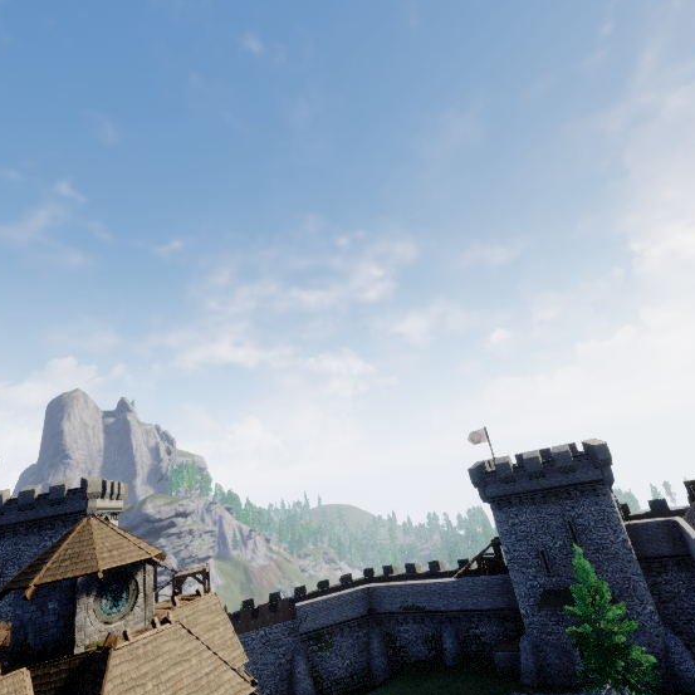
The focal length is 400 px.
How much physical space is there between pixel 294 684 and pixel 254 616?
7921 millimetres

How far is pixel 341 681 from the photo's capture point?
42480 mm

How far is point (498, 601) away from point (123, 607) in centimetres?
3411

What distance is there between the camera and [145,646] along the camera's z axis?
1628 centimetres

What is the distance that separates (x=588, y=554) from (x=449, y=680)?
1675 cm

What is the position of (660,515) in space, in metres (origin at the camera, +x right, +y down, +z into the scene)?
(27.99, 15.07, 36.09)

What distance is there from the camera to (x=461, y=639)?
40171mm

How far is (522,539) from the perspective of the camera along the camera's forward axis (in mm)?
35852

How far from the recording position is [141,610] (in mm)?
18795

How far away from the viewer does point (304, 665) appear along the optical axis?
41674 millimetres

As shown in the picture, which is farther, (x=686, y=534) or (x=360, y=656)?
(x=360, y=656)

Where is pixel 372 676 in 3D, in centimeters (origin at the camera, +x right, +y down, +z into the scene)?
(263, 3405, 4223)

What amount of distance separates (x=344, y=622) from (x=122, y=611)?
108 ft

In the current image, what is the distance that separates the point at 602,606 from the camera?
25.9 meters

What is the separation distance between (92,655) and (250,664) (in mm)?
32553

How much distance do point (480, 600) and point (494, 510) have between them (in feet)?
31.7

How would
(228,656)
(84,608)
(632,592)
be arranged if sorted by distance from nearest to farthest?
(84,608) < (228,656) < (632,592)

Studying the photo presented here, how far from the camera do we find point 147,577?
19382 millimetres

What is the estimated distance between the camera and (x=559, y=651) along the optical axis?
32930 mm

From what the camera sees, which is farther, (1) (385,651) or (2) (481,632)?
(1) (385,651)

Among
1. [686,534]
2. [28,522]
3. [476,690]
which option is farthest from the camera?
[28,522]

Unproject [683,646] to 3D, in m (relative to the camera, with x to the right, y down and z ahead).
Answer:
(24.38, 21.72, 29.49)

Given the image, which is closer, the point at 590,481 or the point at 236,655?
the point at 236,655
